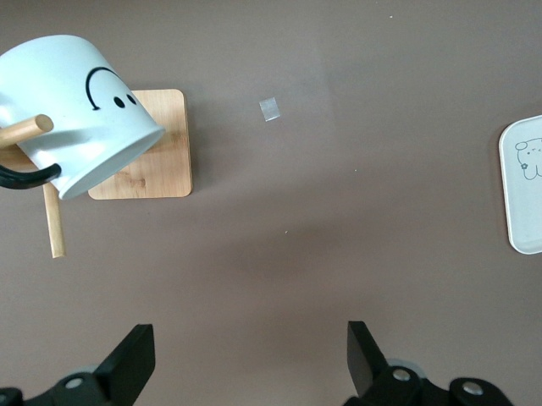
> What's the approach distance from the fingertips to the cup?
5.5 centimeters
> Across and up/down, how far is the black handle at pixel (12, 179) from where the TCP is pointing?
Left by 15.1 centimeters, then up by 7.5 centimeters
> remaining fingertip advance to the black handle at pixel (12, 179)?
4.3 centimeters
